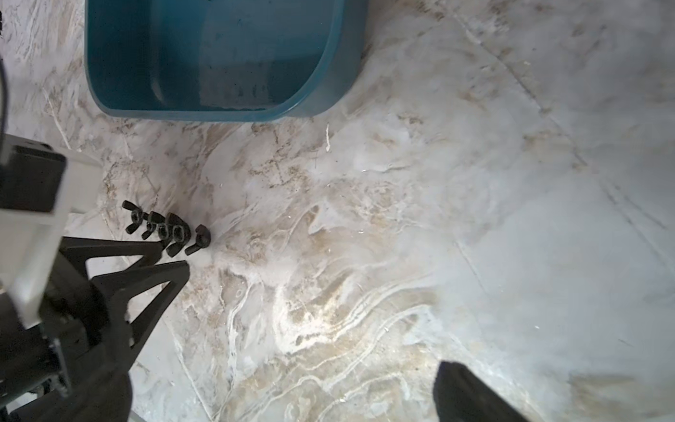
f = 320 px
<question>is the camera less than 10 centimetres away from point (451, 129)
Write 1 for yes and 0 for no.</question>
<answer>0</answer>
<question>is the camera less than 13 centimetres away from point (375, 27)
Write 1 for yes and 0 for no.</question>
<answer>0</answer>
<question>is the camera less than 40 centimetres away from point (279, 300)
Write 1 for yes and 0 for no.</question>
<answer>1</answer>
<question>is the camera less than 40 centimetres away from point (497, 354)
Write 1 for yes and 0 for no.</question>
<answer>1</answer>
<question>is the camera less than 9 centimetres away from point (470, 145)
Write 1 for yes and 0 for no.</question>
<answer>0</answer>
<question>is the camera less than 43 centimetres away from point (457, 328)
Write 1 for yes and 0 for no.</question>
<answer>1</answer>
